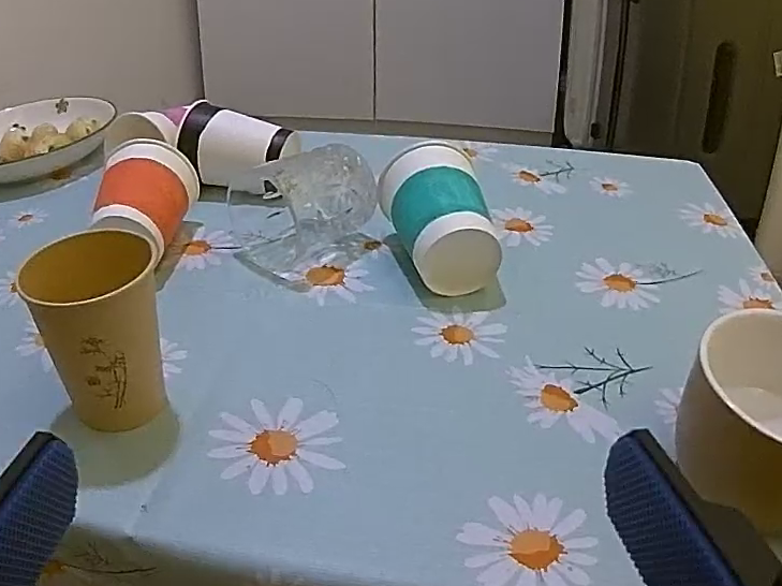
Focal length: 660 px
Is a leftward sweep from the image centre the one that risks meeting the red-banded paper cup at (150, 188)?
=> yes
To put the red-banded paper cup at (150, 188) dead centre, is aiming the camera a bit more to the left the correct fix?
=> yes
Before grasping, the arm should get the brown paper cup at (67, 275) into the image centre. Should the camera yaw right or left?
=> left
